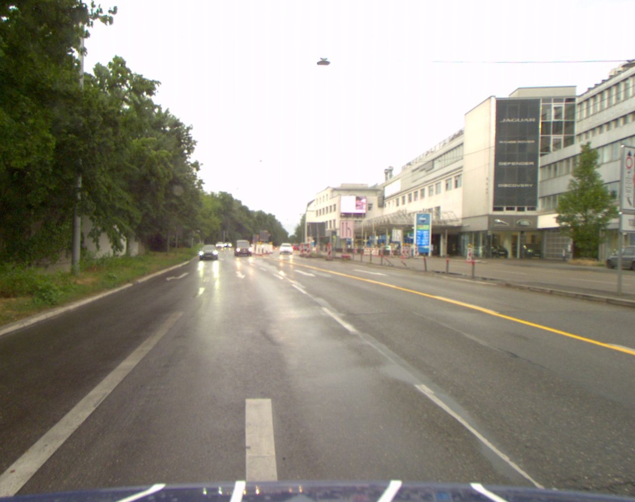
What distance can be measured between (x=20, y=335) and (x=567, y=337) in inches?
396

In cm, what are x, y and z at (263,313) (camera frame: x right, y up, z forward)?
(-136, -148, 1082)

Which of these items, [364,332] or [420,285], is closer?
[364,332]

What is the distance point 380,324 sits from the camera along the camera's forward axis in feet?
31.3

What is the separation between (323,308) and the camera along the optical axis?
38.4 feet

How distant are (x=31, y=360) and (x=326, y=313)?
246 inches

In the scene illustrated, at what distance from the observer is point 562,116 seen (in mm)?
62454

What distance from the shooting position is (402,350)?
24.0 feet

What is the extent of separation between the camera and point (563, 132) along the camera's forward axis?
58397 millimetres

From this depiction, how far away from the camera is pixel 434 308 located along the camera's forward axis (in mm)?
11757

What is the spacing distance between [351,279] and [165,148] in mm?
21027

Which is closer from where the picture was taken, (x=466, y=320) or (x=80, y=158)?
(x=466, y=320)

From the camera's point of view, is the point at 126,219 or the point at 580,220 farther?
the point at 580,220

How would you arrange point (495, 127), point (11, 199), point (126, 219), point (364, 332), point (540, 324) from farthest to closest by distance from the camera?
point (495, 127), point (126, 219), point (11, 199), point (540, 324), point (364, 332)

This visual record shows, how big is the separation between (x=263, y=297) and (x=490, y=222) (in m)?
49.3

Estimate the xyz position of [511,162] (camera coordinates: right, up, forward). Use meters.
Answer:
(21.83, 10.36, 58.27)

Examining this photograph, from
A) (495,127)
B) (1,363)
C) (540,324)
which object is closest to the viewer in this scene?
(1,363)

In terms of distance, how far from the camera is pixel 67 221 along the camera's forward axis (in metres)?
18.1

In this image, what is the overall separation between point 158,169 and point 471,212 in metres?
46.9

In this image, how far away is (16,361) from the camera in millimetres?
6456

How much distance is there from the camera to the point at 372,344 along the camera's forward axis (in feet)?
25.3

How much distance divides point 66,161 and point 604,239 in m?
41.7

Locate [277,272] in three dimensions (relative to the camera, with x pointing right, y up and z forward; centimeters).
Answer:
(-236, -114, 2452)
